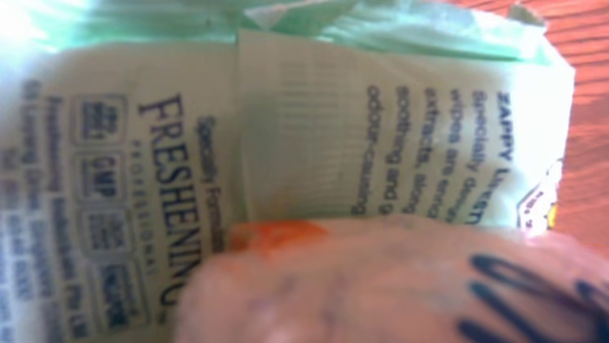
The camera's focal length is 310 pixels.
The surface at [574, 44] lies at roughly 0.16 m from the camera.
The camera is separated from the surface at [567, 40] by 0.16 m.
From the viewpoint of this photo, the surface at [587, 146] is 0.17 m away.
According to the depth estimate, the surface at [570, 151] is 0.17 m from the camera.
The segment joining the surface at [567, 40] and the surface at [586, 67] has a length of 0.02 m.
